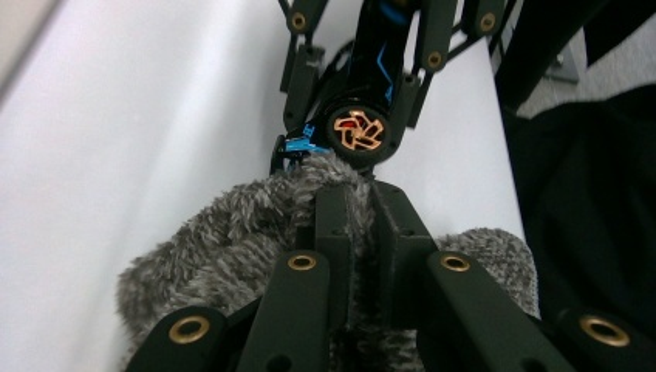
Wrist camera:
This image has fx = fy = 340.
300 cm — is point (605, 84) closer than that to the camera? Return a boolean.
true
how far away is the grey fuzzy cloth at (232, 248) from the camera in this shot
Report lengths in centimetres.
about 9.3 cm
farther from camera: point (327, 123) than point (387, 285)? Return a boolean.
true
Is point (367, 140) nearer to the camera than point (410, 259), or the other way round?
point (410, 259)
